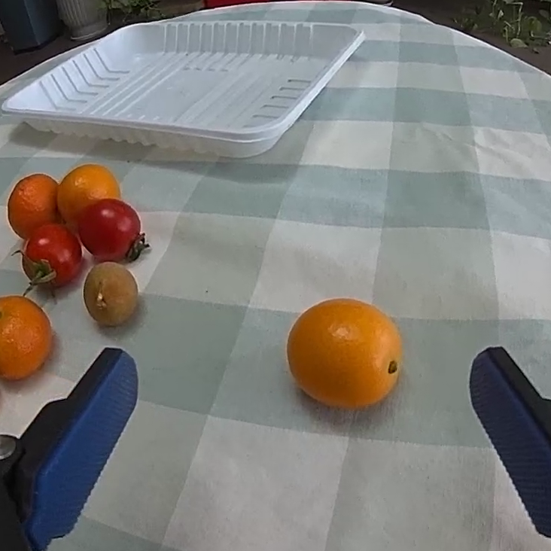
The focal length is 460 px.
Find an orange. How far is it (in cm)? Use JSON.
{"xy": [343, 345], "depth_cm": 14.5}
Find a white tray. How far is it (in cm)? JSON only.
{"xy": [205, 86], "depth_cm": 37.0}
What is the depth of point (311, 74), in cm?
36.8
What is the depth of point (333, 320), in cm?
15.1
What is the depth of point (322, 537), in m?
0.124
